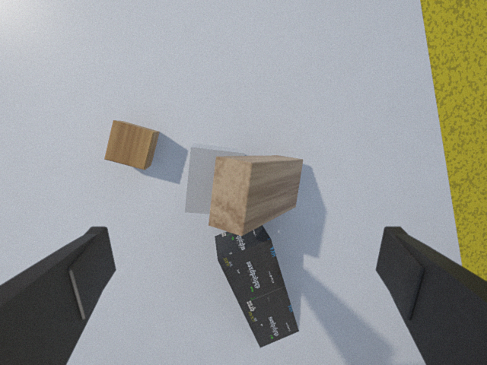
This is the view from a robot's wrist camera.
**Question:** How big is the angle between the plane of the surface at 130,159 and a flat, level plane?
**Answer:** 0 deg

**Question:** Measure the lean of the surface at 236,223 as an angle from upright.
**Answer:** 53 deg

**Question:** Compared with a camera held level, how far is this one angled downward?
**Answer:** 77 deg

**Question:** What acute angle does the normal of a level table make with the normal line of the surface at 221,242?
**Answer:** 90 deg

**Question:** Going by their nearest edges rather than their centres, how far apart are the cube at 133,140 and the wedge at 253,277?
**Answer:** 8.4 cm

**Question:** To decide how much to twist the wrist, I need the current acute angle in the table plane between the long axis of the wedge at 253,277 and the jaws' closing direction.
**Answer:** 71 deg

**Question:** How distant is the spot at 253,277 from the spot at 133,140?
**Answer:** 14.3 cm

